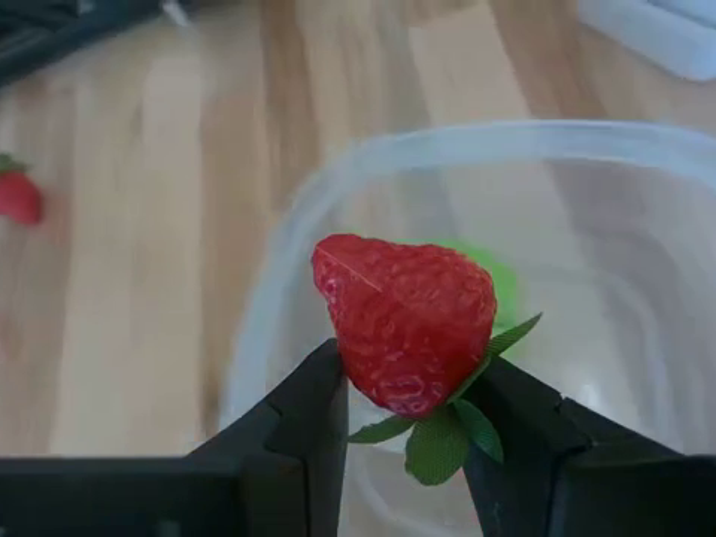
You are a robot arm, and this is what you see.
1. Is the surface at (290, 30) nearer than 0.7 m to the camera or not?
yes
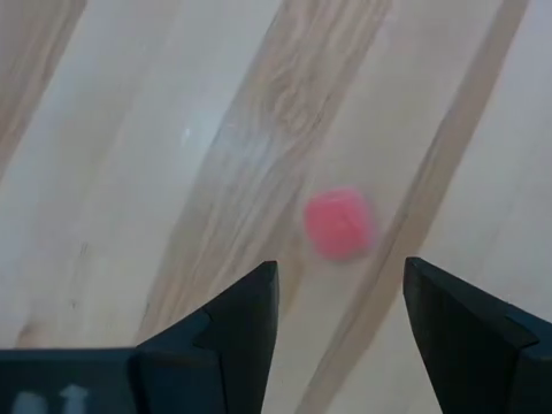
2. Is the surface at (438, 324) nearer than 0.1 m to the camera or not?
yes
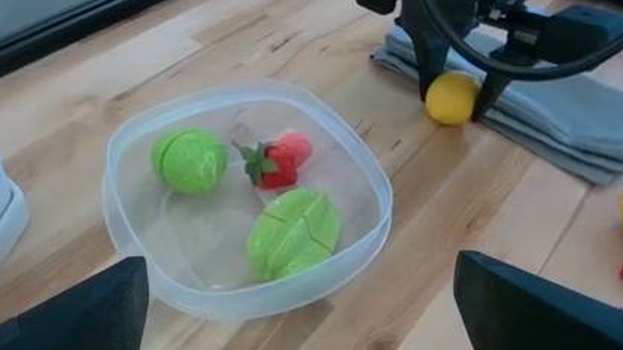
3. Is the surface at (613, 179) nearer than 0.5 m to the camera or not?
yes
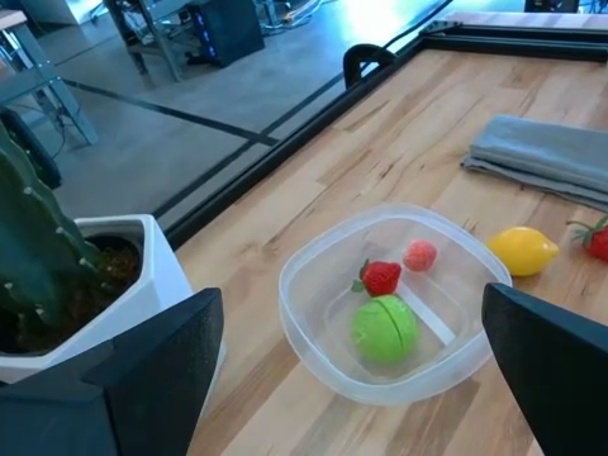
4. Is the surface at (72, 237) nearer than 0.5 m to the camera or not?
yes
